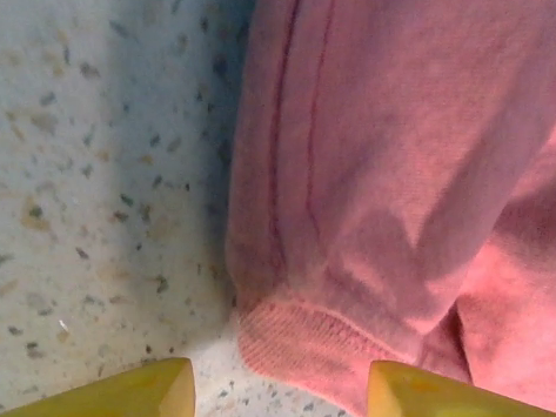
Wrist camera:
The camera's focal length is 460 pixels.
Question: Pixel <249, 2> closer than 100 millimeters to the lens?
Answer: yes

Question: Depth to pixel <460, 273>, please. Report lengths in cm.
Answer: 9.3 centimeters

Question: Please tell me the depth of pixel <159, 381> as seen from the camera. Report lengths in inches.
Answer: 3.1 inches

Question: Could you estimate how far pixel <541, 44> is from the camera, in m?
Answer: 0.087 meters

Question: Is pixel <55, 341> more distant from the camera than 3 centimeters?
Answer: yes

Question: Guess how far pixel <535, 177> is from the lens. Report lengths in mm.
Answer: 104 millimeters

